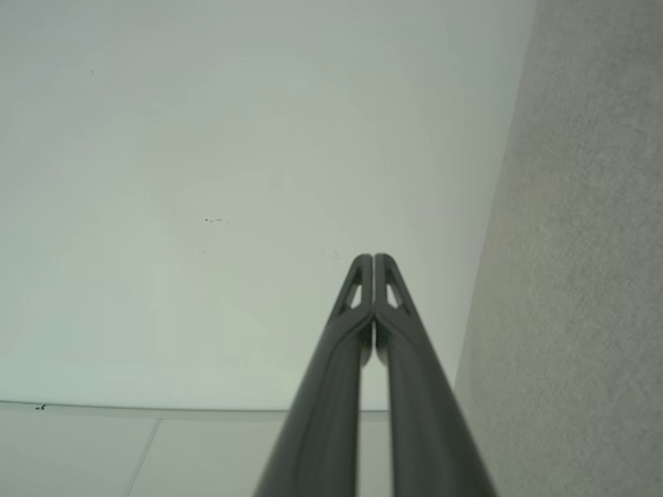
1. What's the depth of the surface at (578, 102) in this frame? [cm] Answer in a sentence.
From the viewpoint of this photo, the surface at (578, 102) is 20.3 cm away.
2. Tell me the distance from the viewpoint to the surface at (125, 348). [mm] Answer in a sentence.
Seen from the camera, the surface at (125, 348) lies at a depth of 839 mm.
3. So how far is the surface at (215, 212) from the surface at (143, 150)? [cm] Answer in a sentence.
The segment joining the surface at (215, 212) and the surface at (143, 150) has a length of 15.4 cm.
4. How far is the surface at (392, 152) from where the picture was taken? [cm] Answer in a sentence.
The depth of the surface at (392, 152) is 58.1 cm.
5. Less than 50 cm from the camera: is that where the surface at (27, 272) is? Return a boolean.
false
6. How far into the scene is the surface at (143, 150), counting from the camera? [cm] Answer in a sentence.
From the lens, the surface at (143, 150) is about 60.8 cm away.
